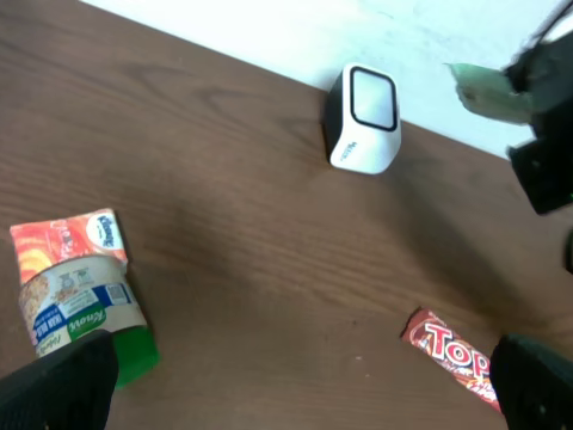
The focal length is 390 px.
* **the green lid left or right of hand:** left
* **the red snack pack seen at (430, 335) depth along approach from the jaw tips:** 24.5 cm
* **the green lid vertical alignment error from the gripper's centerline, hand camera:** 12.4 cm down
* **sideways alignment to the red snack pack seen at (430, 335):** 13.8 cm to the right
* **forward distance from fingertips along the gripper's axis to the green lid:** 11.9 cm
